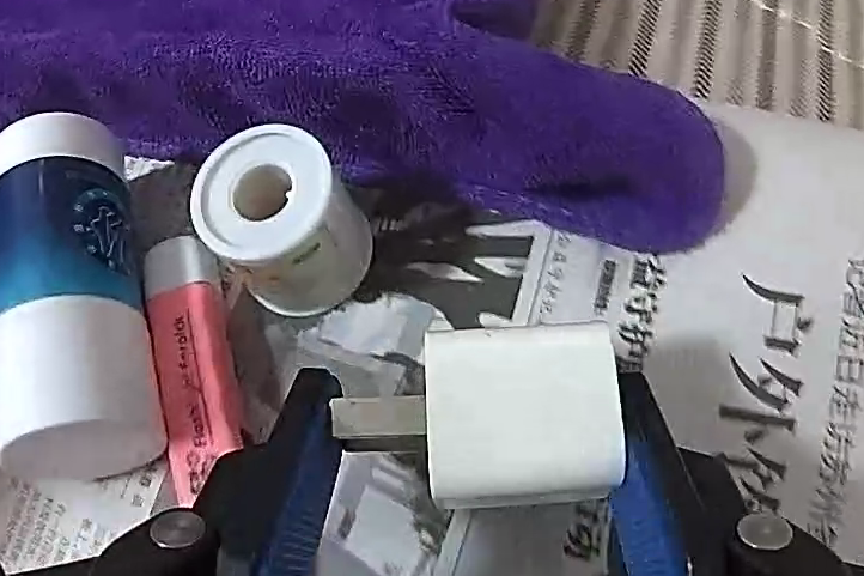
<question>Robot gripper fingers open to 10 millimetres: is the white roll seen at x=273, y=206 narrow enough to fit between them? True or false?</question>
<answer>False</answer>
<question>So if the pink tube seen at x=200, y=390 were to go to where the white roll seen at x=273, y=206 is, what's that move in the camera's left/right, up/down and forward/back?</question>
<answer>Right by 14 millimetres; up by 36 millimetres; forward by 6 millimetres</answer>
